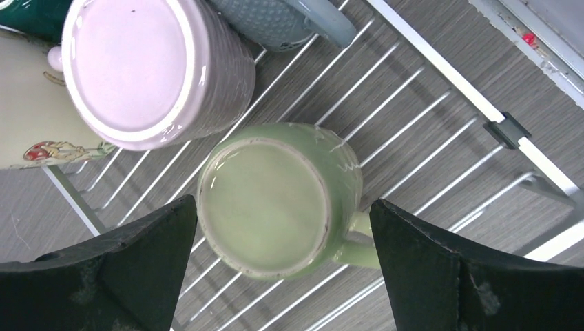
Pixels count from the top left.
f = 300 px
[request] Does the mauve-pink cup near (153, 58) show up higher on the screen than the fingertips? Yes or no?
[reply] Yes.
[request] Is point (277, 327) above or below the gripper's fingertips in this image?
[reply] Below.
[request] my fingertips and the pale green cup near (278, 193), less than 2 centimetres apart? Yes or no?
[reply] Yes.
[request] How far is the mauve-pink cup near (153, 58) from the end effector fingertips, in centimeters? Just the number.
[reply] 10.6
